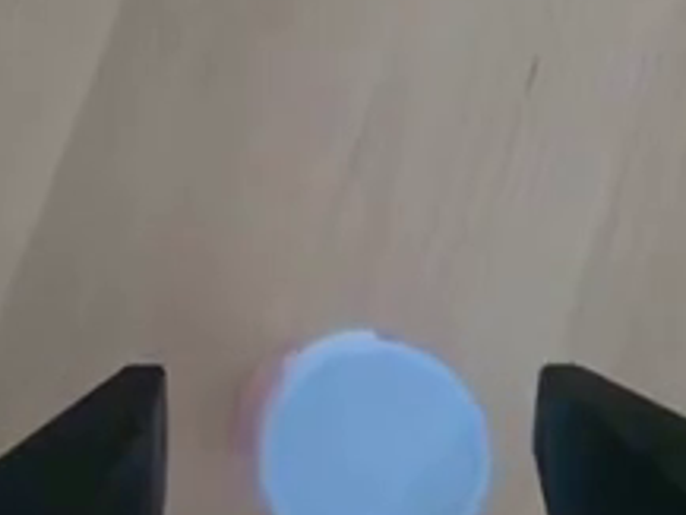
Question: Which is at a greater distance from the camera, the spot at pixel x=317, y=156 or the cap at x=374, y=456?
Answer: the spot at pixel x=317, y=156

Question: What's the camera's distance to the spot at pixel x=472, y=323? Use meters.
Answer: ~0.186 m

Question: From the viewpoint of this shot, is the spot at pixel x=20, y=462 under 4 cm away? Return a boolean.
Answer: false

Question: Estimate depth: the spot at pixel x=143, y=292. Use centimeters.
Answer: ~17.5 cm

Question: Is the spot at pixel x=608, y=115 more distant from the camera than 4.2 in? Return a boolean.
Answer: true

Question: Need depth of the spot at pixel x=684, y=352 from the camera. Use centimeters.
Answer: ~19.4 cm

